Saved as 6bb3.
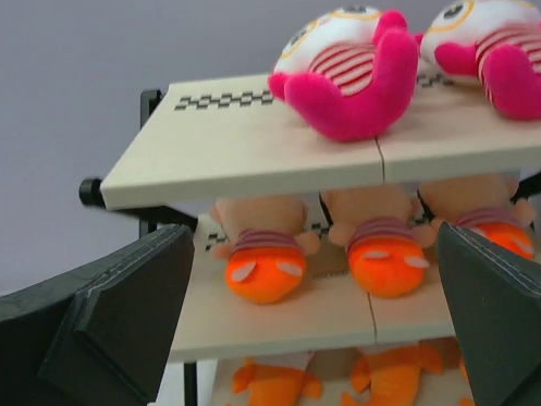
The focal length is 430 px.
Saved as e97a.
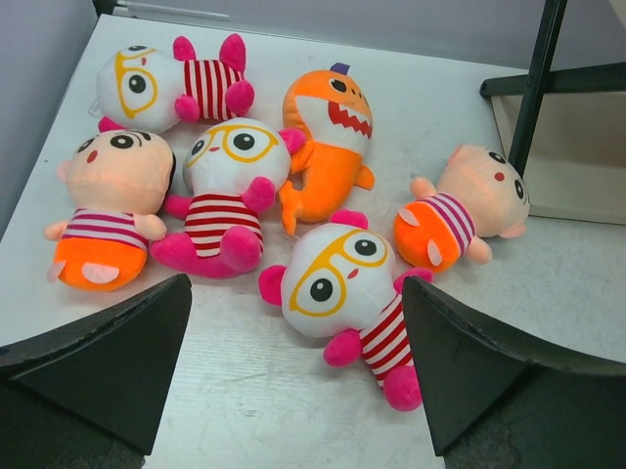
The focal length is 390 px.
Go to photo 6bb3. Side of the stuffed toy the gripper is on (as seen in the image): left
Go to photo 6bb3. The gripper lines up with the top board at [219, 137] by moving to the left.
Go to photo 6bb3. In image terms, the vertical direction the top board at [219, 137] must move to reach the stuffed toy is up.
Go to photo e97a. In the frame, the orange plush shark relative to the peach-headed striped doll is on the right.
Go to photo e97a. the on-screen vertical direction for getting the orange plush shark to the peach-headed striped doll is down
